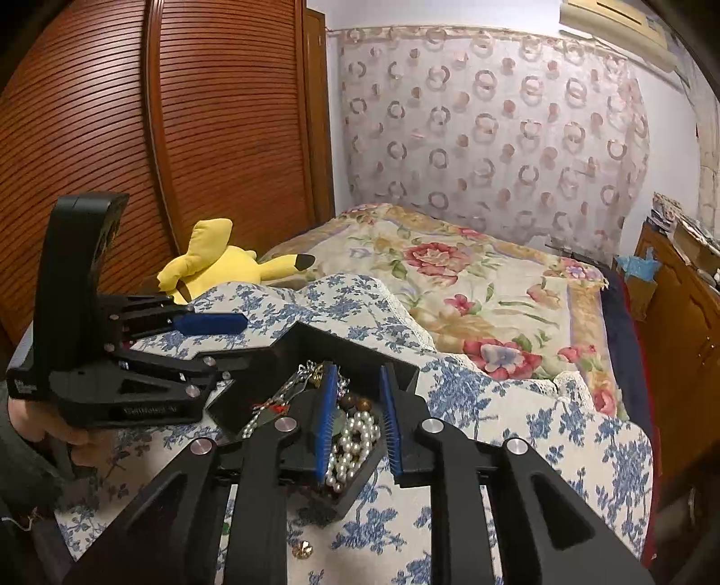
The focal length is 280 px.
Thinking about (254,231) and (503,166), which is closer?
(254,231)

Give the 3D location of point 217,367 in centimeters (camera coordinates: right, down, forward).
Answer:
(-8.0, 3.6, 14.0)

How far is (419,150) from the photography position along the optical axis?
1755 mm

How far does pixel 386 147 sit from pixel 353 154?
290 mm

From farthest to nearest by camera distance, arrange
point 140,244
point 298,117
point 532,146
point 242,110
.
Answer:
point 532,146, point 298,117, point 242,110, point 140,244

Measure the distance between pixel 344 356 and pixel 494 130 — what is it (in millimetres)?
1893

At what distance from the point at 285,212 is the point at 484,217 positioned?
4.584 ft

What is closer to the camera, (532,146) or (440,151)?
(532,146)

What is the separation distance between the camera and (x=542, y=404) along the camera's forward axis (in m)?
0.226

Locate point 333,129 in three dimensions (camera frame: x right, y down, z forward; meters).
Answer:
(-0.204, -1.381, 1.887)

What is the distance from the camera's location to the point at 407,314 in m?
0.755

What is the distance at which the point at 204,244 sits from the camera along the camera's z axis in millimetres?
599

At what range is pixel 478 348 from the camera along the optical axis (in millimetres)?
635

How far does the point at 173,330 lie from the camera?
17.0 centimetres

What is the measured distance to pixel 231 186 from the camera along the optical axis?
886 millimetres

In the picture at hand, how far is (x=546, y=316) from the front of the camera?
0.748 metres

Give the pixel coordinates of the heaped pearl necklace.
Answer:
(353, 445)

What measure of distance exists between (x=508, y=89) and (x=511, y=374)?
176.9 cm
